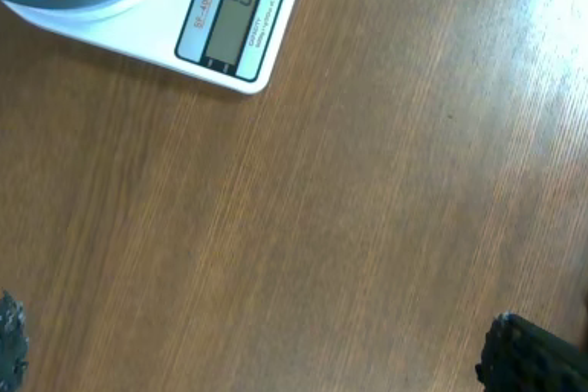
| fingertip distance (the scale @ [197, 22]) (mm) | 259 |
